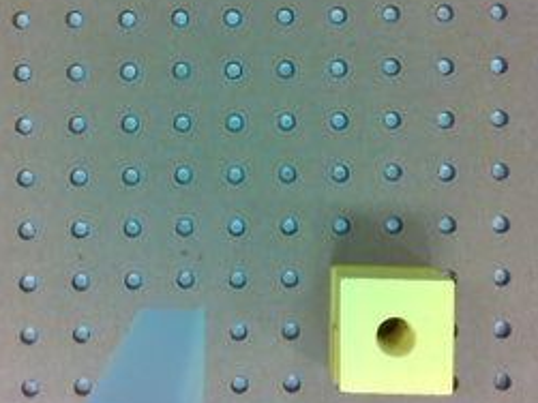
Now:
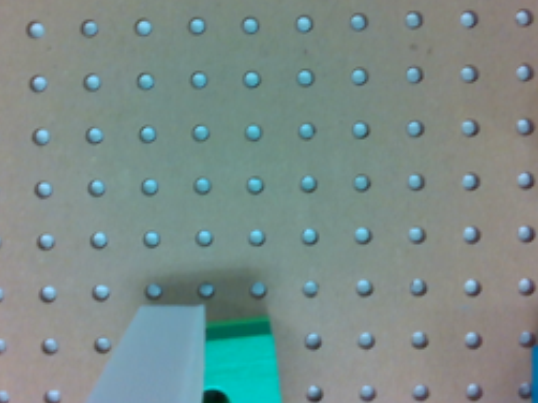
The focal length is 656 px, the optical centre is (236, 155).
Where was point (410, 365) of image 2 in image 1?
out of view
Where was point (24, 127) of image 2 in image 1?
out of view
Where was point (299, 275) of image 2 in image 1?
out of view
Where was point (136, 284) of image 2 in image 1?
out of view
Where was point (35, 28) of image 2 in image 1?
out of view
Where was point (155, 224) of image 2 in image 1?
out of view
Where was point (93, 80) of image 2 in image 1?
out of view
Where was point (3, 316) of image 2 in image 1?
out of view
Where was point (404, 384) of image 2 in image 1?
out of view
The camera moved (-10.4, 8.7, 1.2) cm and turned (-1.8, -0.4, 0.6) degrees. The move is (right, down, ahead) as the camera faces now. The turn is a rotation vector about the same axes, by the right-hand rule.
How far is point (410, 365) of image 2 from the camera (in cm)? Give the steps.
Match in image 1: out of view, so can't triangulate
Depth ≈ 31.0 cm
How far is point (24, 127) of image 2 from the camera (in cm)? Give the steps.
Match in image 1: out of view, so can't triangulate
Depth ≈ 30.6 cm
